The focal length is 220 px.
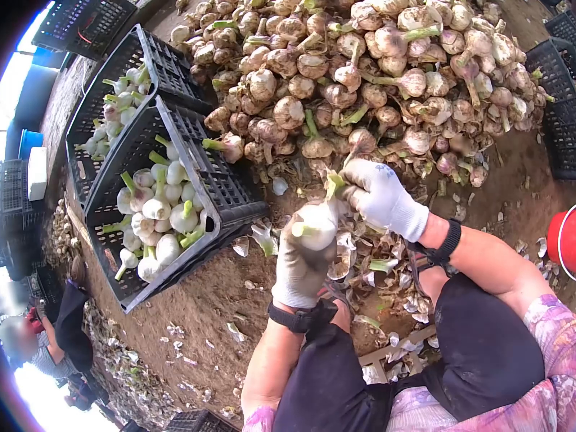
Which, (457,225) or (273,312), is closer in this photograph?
(457,225)

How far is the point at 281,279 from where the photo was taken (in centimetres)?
28.9

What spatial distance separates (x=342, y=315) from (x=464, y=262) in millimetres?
270

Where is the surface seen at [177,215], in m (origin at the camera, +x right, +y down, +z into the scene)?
(-0.233, 0.000, 0.426)

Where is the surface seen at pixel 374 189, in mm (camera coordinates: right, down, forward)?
(101, -31, 243)

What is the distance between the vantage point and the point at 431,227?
0.746 feet

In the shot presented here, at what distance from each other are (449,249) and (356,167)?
0.161 metres

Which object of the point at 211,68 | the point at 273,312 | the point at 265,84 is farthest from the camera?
the point at 211,68

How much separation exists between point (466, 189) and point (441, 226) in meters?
0.316

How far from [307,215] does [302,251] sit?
0.052 metres

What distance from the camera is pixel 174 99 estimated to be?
1.178ft

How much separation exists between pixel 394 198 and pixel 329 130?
0.220 m

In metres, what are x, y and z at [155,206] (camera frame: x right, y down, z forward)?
(-0.272, -0.018, 0.394)

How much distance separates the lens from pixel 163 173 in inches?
16.34

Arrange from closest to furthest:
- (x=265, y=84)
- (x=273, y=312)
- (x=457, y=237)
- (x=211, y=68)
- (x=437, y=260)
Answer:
(x=457, y=237) → (x=437, y=260) → (x=273, y=312) → (x=265, y=84) → (x=211, y=68)

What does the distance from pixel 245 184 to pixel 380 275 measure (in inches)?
14.93

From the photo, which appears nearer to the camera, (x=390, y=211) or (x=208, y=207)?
(x=390, y=211)

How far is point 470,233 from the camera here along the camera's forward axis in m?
0.209

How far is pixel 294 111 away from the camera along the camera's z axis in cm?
35.7

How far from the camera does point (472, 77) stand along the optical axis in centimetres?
22.4

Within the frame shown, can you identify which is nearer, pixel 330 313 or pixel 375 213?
pixel 375 213

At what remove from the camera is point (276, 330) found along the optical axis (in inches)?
11.20

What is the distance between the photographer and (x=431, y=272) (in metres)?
0.370
